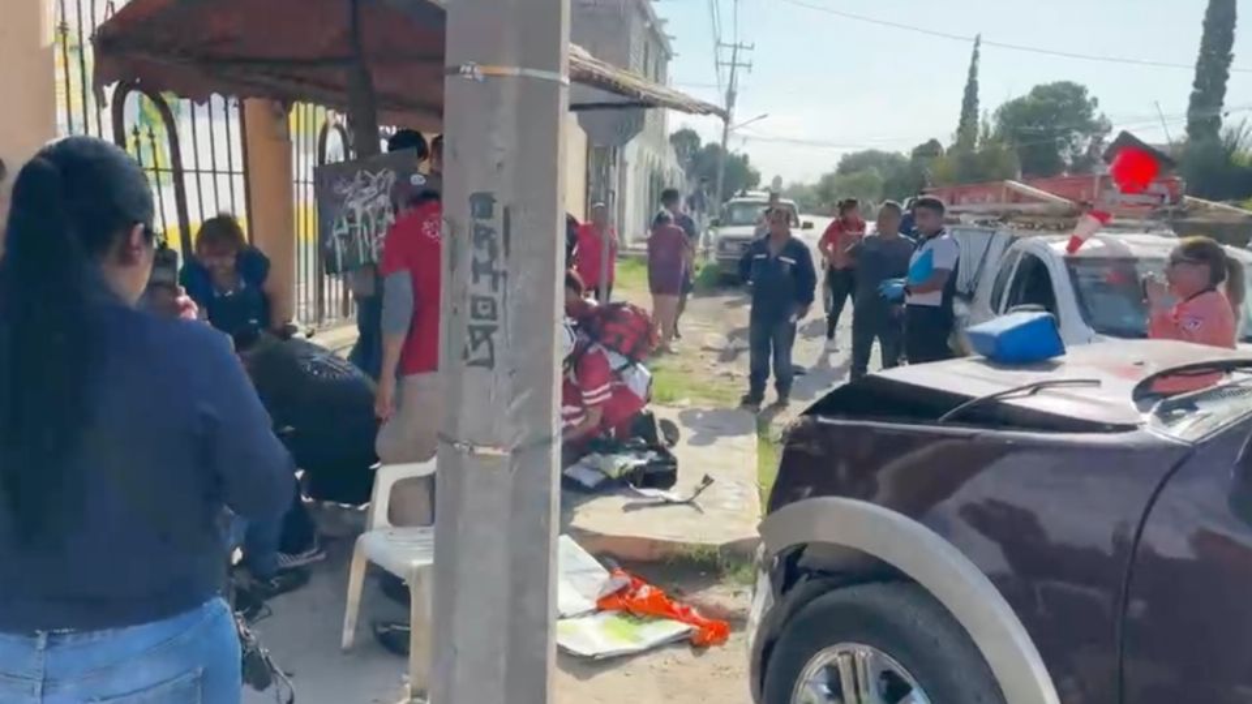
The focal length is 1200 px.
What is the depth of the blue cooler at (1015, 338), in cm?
385.4
